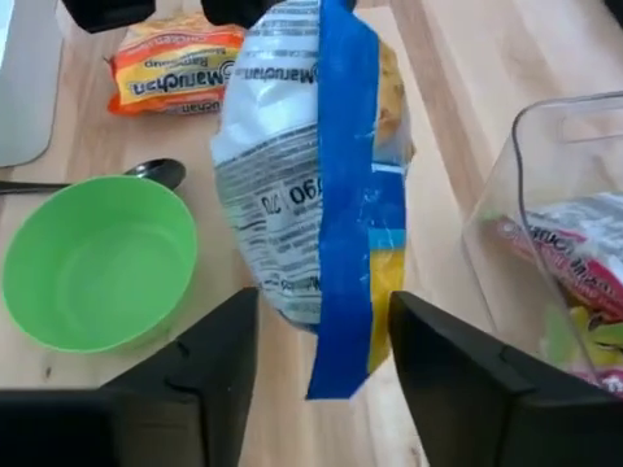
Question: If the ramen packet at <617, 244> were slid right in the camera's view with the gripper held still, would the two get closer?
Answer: No.

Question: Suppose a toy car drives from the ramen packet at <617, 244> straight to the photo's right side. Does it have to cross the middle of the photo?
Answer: No.

